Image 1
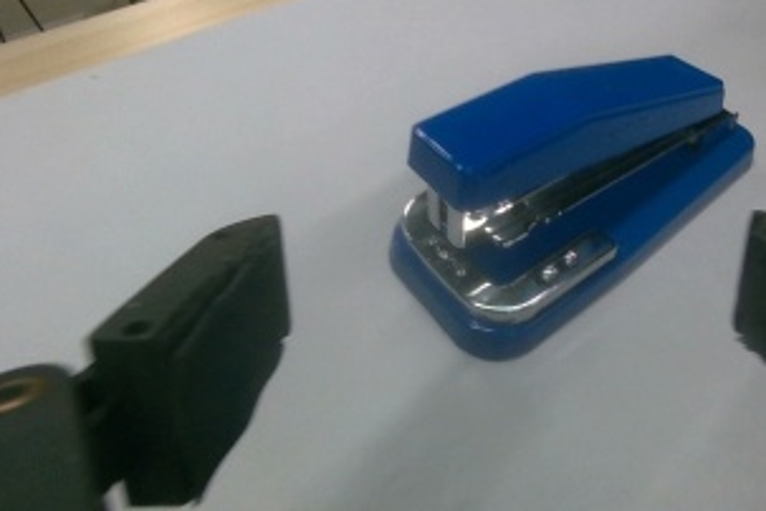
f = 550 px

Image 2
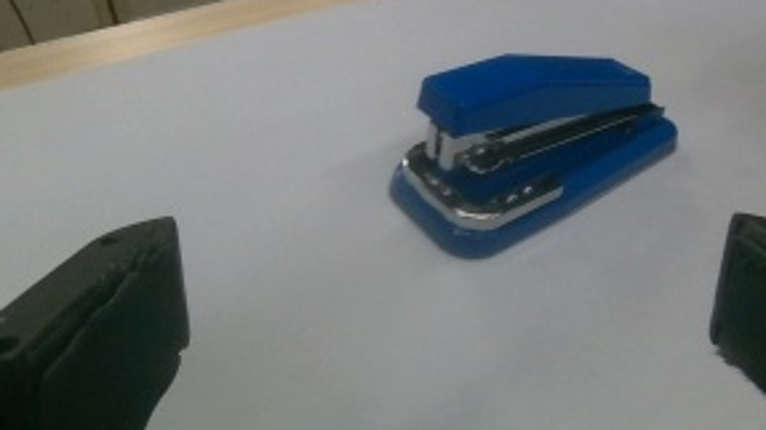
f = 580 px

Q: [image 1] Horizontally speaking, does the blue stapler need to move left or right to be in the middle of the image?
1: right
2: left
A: 2
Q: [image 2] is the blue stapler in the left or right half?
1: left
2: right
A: 2
